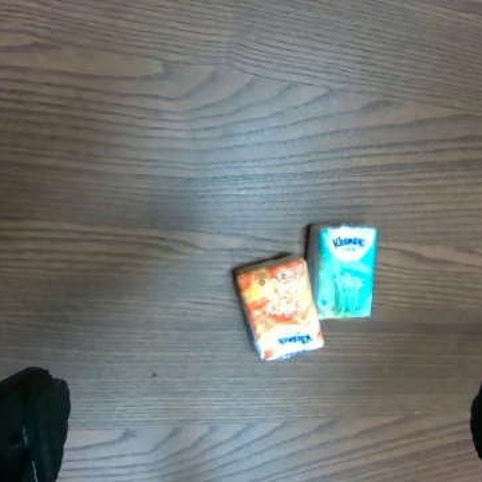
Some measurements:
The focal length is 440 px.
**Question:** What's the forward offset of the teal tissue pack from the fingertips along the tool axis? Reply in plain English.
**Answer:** Looks like 0.230 meters.

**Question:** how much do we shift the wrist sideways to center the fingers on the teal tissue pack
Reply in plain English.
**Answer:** It comes to 0.057 meters to the right.

